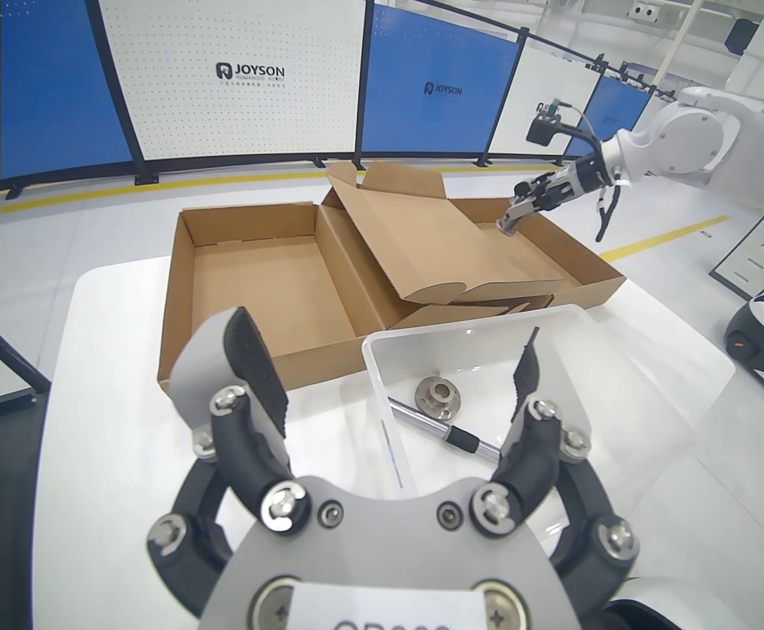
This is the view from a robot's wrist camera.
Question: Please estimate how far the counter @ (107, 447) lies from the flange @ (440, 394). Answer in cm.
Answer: 36.9 cm

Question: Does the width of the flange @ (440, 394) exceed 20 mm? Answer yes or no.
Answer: Yes

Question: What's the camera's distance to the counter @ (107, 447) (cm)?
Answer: 28.1 cm

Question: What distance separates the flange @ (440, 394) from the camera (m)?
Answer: 0.347 m

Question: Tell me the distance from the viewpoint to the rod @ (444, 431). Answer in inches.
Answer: 12.8 in

